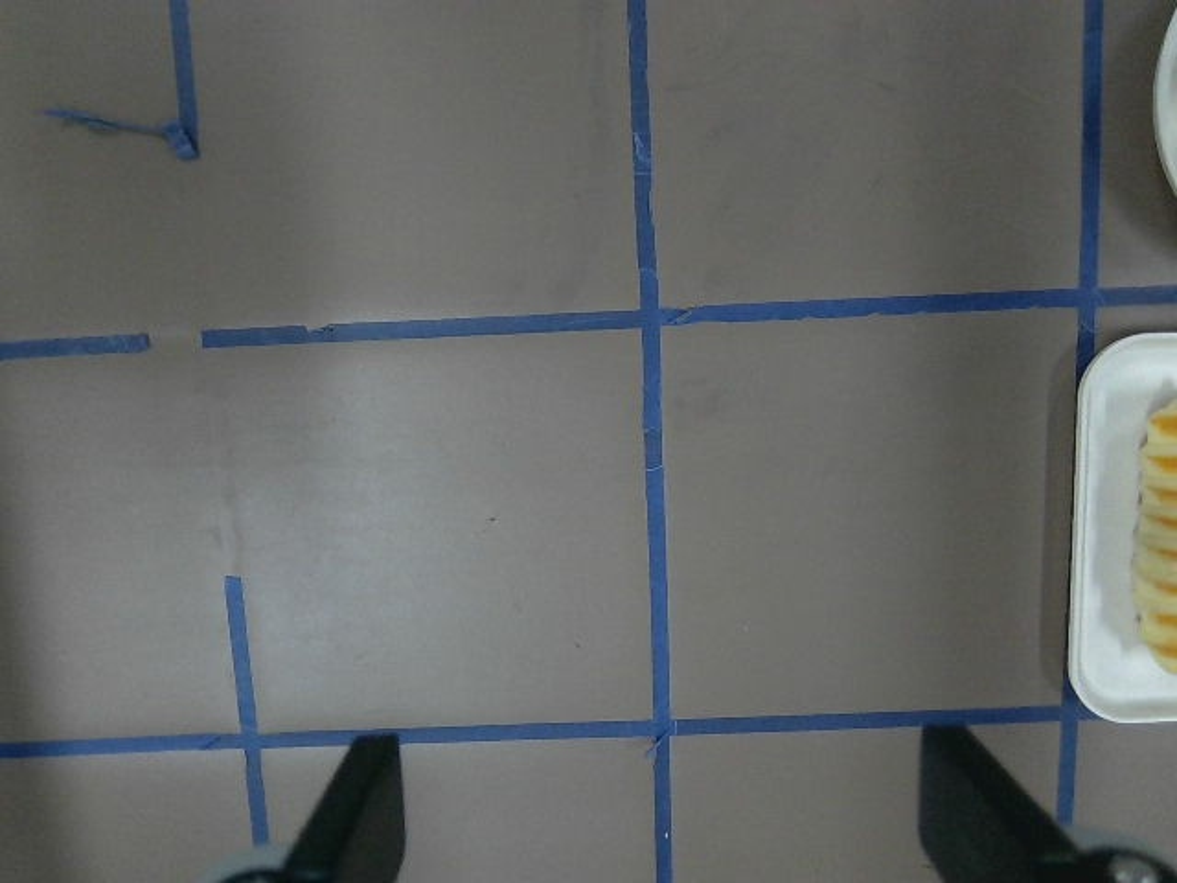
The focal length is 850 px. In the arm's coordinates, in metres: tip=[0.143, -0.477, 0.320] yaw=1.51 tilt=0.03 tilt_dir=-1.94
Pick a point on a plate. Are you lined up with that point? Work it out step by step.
Plate: pixel (1130, 381)
Spot straight below the gripper: (634, 495)
Gap right in the image ≈ 0.276 m
Gap up in the image ≈ 0.062 m
Image right, in the arm's axes = (cos(yaw), sin(yaw)) = (cos(1.51), sin(1.51)) = (0.061, 0.998)
Image up, in the arm's axes = (-sin(yaw), cos(yaw)) = (-0.998, 0.061)
Move = gap right × image right + gap up × image up = 0.276 × (0.061, 0.998) + 0.062 × (-0.998, 0.061) = (-0.045, 0.279) m
New position = tip + move = (0.143, -0.477) + (-0.045, 0.279) = (0.098, -0.198) m
Length of the move = √((-0.045)² + 0.279²) = 0.283 m
Lined up (within 0.02 m)? 0.283 ≥ 0.02, so no
